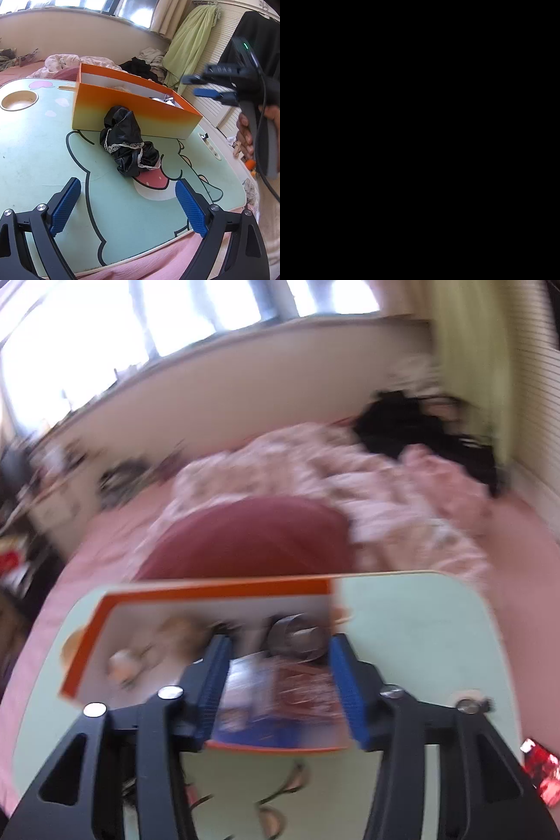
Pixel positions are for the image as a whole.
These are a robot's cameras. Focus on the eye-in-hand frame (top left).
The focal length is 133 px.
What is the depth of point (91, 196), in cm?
12.2
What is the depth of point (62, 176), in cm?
12.3
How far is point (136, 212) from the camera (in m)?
0.125
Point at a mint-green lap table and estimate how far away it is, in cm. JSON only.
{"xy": [20, 155], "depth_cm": 11.4}
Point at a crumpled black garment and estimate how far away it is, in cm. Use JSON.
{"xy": [126, 140], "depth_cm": 15.1}
